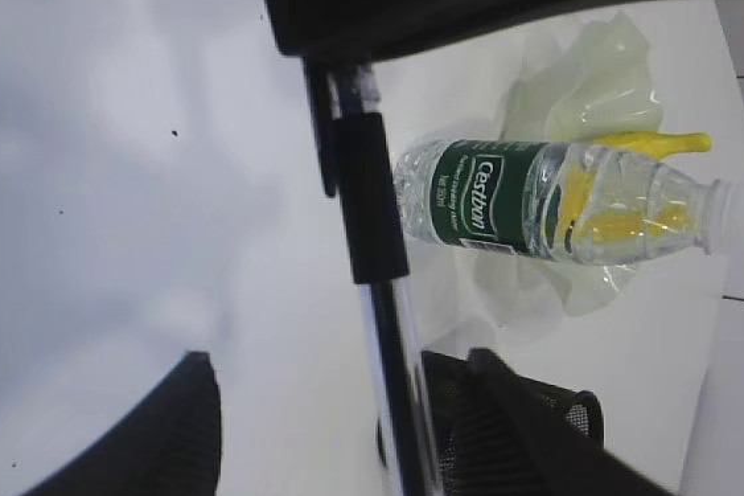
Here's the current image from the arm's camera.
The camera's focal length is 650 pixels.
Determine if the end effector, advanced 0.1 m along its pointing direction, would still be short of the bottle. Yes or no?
yes
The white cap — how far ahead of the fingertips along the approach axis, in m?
In the gripper's forward direction, the gap from the tips to the white cap measures 0.148 m.
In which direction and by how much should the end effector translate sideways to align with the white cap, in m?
The lateral shift required before the jaws line up with the white cap is 0.172 m right.
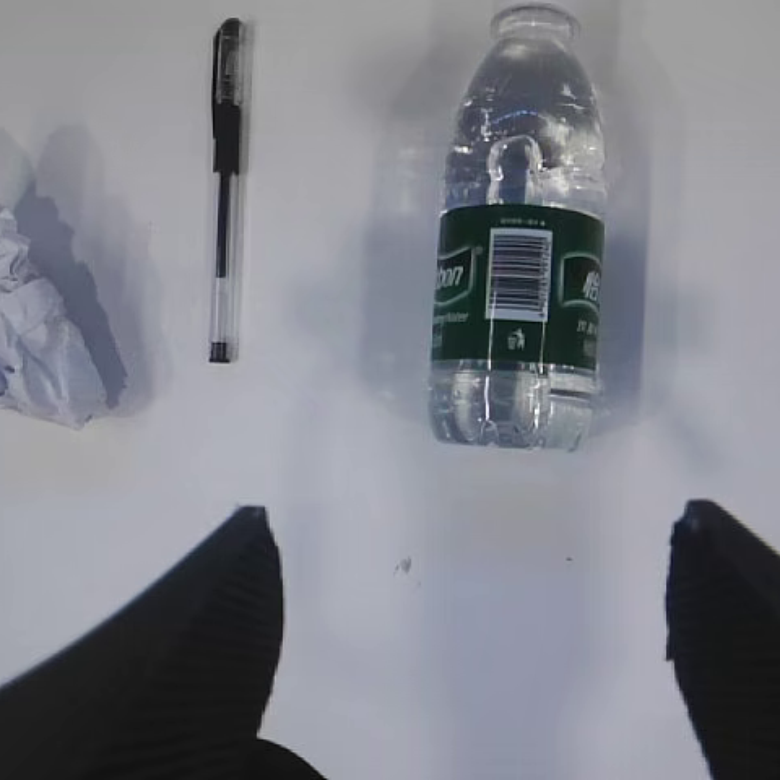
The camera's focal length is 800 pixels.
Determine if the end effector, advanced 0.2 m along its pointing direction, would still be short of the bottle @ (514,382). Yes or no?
no
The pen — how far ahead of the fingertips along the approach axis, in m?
In the gripper's forward direction, the gap from the tips to the pen measures 0.280 m.
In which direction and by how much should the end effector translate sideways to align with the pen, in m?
The lateral shift required before the jaws line up with the pen is 0.098 m left.
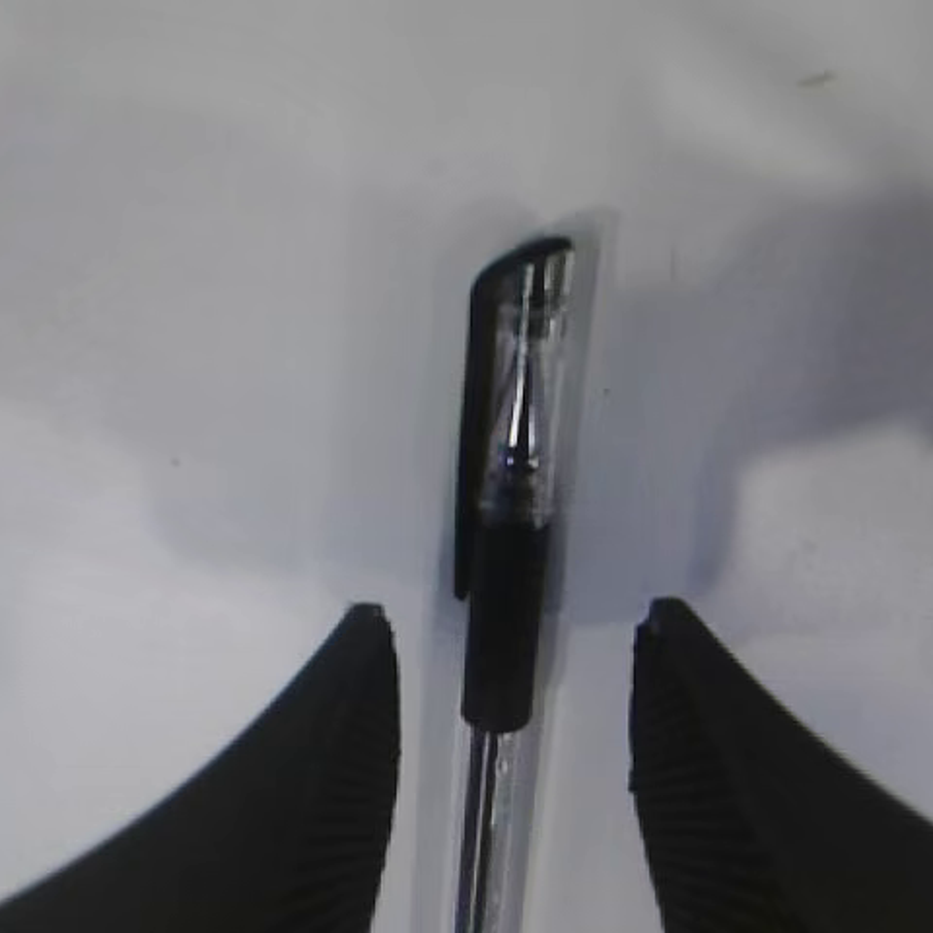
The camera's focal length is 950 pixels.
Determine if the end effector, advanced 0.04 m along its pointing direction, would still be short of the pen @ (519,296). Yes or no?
no
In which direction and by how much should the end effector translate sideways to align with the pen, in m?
The lateral shift required before the jaws line up with the pen is 0.002 m right.
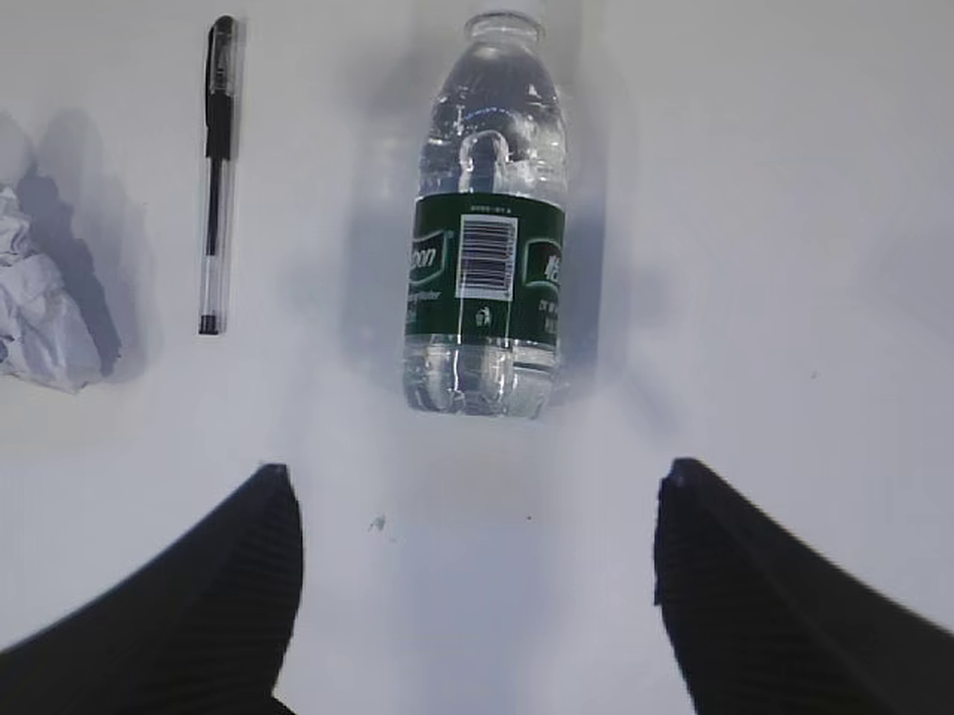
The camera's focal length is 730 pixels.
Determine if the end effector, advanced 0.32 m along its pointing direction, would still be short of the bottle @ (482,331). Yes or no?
no
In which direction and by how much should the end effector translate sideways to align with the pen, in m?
The lateral shift required before the jaws line up with the pen is 0.114 m left.
